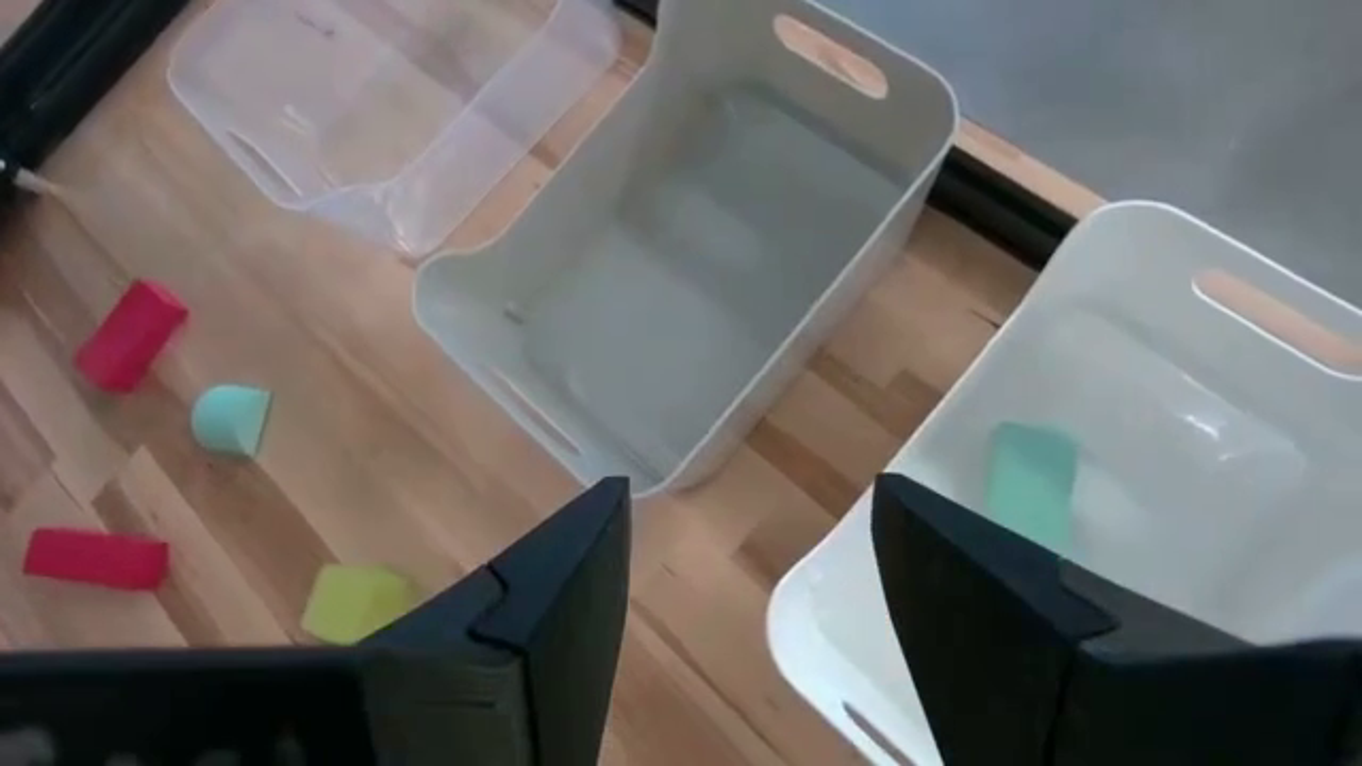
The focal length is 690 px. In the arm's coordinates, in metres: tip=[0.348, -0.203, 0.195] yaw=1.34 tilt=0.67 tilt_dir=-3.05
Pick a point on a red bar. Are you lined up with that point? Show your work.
Red bar: pixel (107, 560)
Where the gripper would land, going straight down: (823, 545)
Error right in the picture ~ -0.377 m
Error up in the picture ~ -0.004 m
Picture right, in the arm's axes = (cos(yaw), sin(yaw)) = (cos(1.34), sin(1.34)) = (0.229, 0.973)
Picture up, in the arm's axes = (-sin(yaw), cos(yaw)) = (-0.973, 0.229)
Move = error right * picture right + error up * picture up = -0.377 * (0.229, 0.973) + (-0.004) * (-0.973, 0.229) = (-0.082, -0.368) m
New position = tip + move = (0.348, -0.203) + (-0.082, -0.368) = (0.266, -0.571) m
Length of the move = sqrt((-0.082)**2 + (-0.368)**2) = 0.377 m
Lined up (within 0.02 m)? 0.377 >= 0.02, so no
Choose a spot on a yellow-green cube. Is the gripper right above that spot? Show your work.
Yellow-green cube: pixel (362, 594)
Where the gripper would land, going straight down: (823, 545)
Error right in the picture ~ -0.207 m
Error up in the picture ~ -0.020 m
Picture right, in the arm's axes = (cos(yaw), sin(yaw)) = (cos(1.34), sin(1.34)) = (0.229, 0.973)
Picture up, in the arm's axes = (-sin(yaw), cos(yaw)) = (-0.973, 0.229)
Move = error right * picture right + error up * picture up = -0.207 * (0.229, 0.973) + (-0.020) * (-0.973, 0.229) = (-0.028, -0.206) m
New position = tip + move = (0.348, -0.203) + (-0.028, -0.206) = (0.320, -0.409) m
Length of the move = sqrt((-0.028)**2 + (-0.206)**2) = 0.208 m
Lined up (within 0.02 m)? 0.208 >= 0.02, so no
